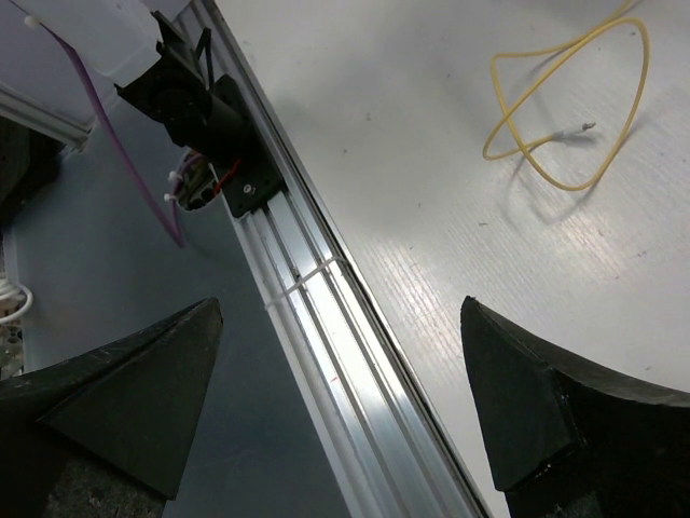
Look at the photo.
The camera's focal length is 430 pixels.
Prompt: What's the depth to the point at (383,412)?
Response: Approx. 13.3 inches

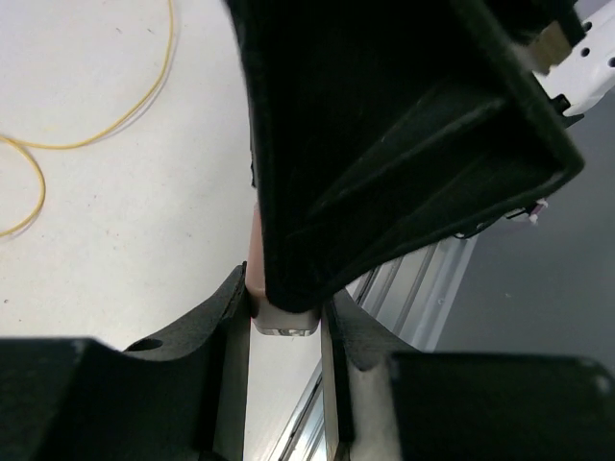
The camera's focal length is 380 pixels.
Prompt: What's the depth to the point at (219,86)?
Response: Approx. 17.8 inches

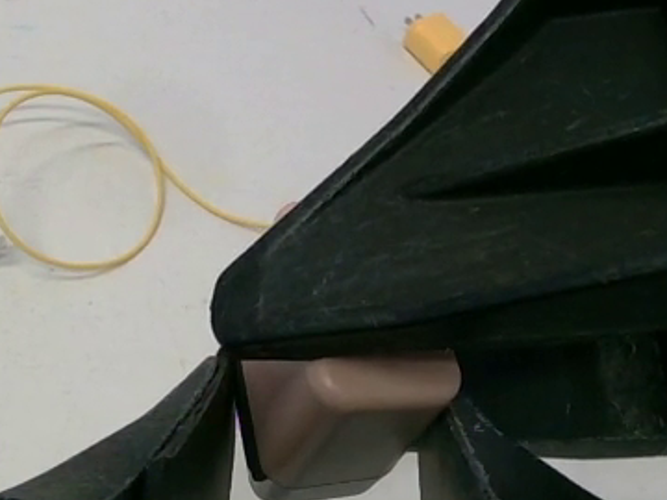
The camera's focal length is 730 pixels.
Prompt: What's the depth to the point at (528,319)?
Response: Approx. 3.8 inches

